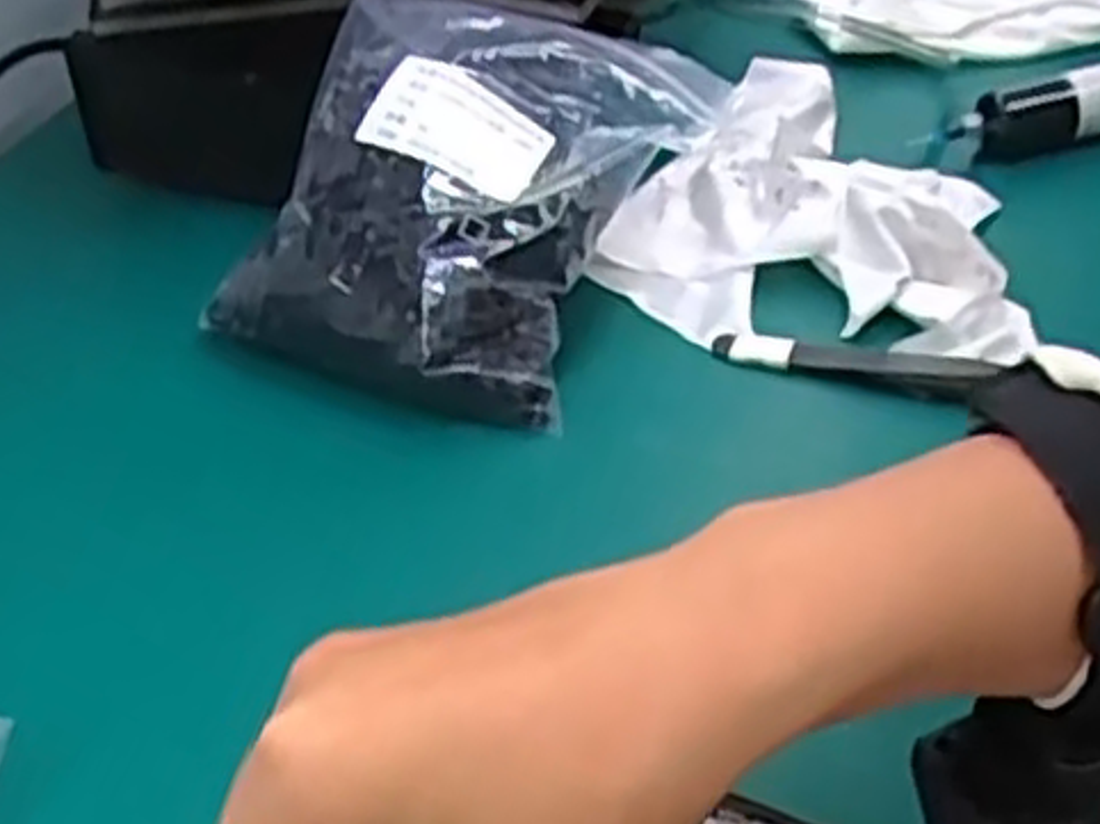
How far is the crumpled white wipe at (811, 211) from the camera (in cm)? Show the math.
Edges: (587, 267), (1007, 270)
Physical span ≈ 15.4 cm
Span in the image = sqrt((1007 - 587)^2 + (270 - 267)^2) = 420 px
Focal length ≈ 1450 px
Distance from the camera = focal length * physical span / span in the image = 1450 * 15.4 / 420 = 53.2 cm
